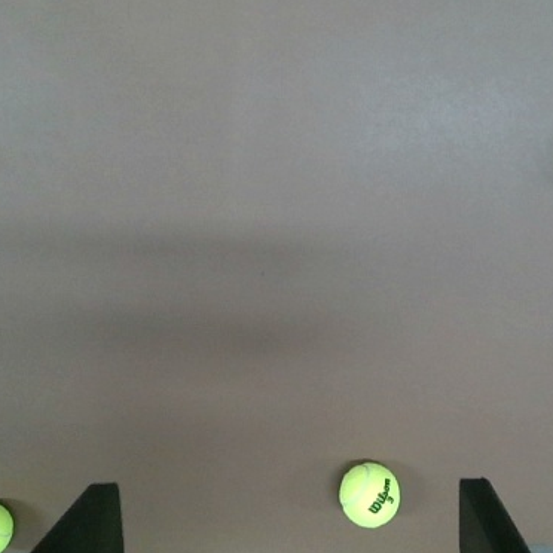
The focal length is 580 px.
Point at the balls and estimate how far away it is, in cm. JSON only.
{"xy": [369, 494], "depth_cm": 62.4}
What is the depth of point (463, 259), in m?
0.619
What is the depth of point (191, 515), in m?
0.691
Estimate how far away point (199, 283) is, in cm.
63.5
